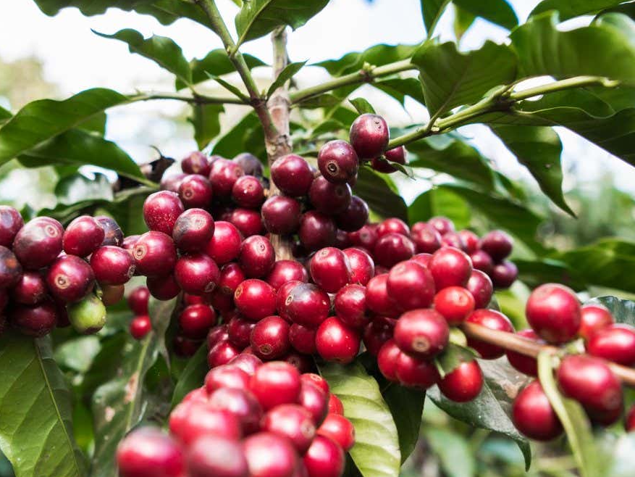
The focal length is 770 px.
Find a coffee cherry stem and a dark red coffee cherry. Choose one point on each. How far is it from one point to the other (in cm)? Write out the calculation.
Coffee cherry stem: at (544, 348), depth: about 19.7 cm
Dark red coffee cherry: at (535, 415), depth: about 18.9 cm
Difference in the image plane: about 1.6 cm
Depth difference = 19.7 - 18.9 = 0.8 cm
Distance = sqrt(difference in the image plane^2 + depth difference^2) = sqrt(1.6^2 + 0.8^2) = 1.8 cm
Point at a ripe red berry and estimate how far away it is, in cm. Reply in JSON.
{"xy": [217, 465], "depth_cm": 15.4}
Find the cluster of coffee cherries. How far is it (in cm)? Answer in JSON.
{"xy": [38, 272], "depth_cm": 25.0}
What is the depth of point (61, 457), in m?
0.274
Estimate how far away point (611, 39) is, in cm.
19.5
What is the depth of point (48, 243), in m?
0.242
